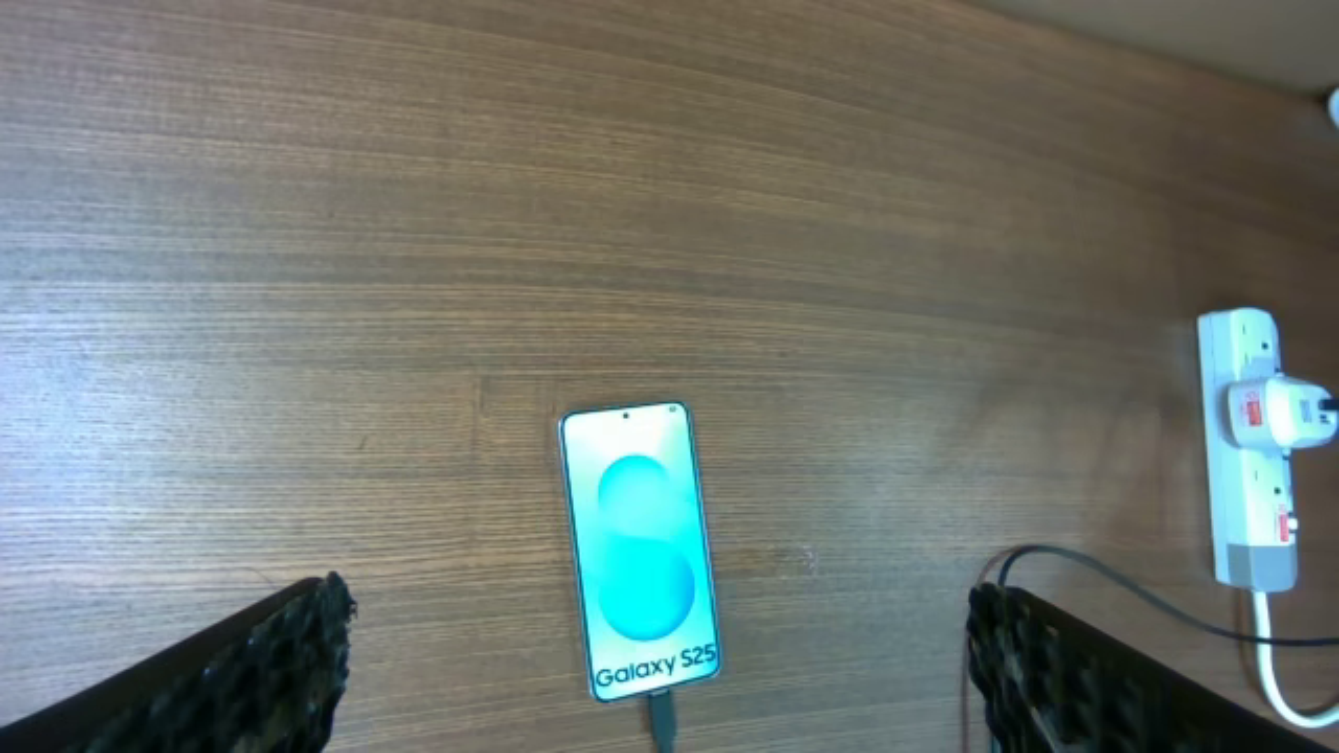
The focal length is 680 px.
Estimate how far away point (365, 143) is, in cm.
33.2
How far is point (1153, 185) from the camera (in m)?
0.516
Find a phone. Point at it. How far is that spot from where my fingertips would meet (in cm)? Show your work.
Where the fingertips would meet: pixel (664, 618), depth ≈ 9.5 cm
Phone: pixel (630, 457), depth ≈ 34.8 cm
Forward = object depth − fingertip depth = 34.8 − 9.5 = 25.3 cm
Right of the fingertips ≈ -2.0 cm
Down from the fingertips ≈ 0.7 cm
Straight-line distance = √(forward² + right² + down²) = √(25.3² + (-2.0)² + 0.7²) = 25.4 cm
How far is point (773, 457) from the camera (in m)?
0.383
